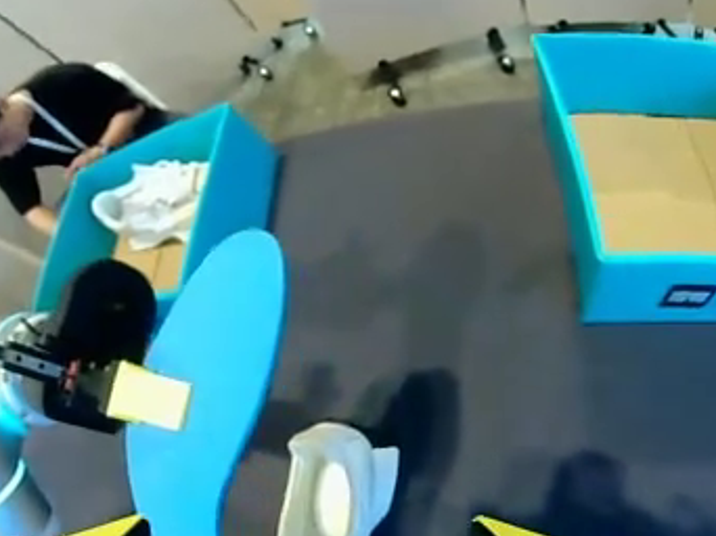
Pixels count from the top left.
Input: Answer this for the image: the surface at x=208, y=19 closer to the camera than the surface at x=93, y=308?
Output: no
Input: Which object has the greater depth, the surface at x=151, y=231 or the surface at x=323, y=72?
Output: the surface at x=323, y=72
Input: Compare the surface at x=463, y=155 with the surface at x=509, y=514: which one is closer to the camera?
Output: the surface at x=509, y=514
